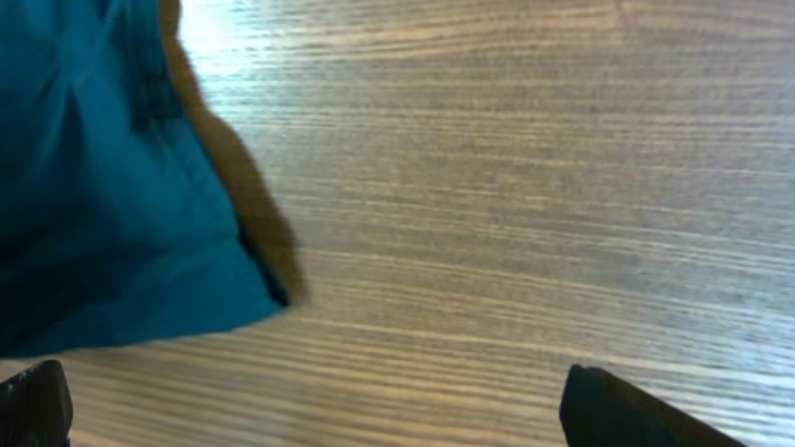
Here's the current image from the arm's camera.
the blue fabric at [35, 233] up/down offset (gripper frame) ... Down 2.4 inches.
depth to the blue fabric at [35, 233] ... 11.0 inches.
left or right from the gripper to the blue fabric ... Left.
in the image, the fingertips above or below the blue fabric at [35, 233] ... Below.
